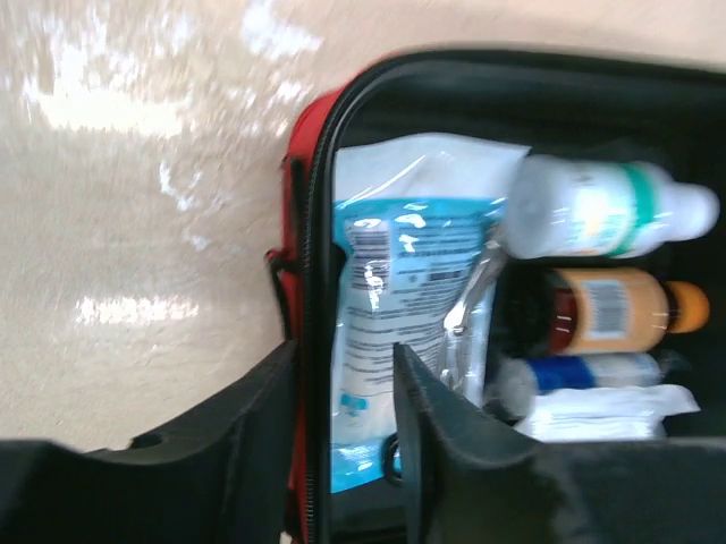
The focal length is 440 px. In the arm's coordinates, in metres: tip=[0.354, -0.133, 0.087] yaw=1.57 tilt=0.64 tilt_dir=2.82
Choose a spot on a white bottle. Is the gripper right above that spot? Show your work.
White bottle: at (573, 209)
Where the gripper would land: (315, 290)
Gap right in the image: about 0.103 m
Gap up in the image: about 0.043 m
Image right, in the arm's axes = (cos(yaw), sin(yaw)) = (cos(1.57), sin(1.57)) = (0.001, 1.000)
Image up, in the arm's axes = (-sin(yaw), cos(yaw)) = (-1.000, 0.001)
Move = gap right * image right + gap up * image up = 0.103 * (0.001, 1.000) + 0.043 * (-1.000, 0.001) = (-0.043, 0.103) m
Goal = tip + move = (0.354, -0.133) + (-0.043, 0.103) = (0.311, -0.030) m
Length of the move = sqrt((-0.043)^2 + 0.103^2) = 0.112 m
Lined up (within 0.02 m)? 0.112 >= 0.02, so no
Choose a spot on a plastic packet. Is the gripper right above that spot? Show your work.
Plastic packet: at (598, 413)
Where the gripper would land: (315, 290)
Gap right in the image: about 0.143 m
Gap up in the image: about -0.065 m
Image right, in the arm's axes = (cos(yaw), sin(yaw)) = (cos(1.57), sin(1.57)) = (0.001, 1.000)
Image up, in the arm's axes = (-sin(yaw), cos(yaw)) = (-1.000, 0.001)
Move = gap right * image right + gap up * image up = 0.143 * (0.001, 1.000) + (-0.065) * (-1.000, 0.001) = (0.065, 0.143) m
Goal = tip + move = (0.354, -0.133) + (0.065, 0.143) = (0.419, 0.010) m
Length of the move = sqrt(0.065^2 + 0.143^2) = 0.157 m
Lined up (within 0.02 m)? 0.157 >= 0.02, so no
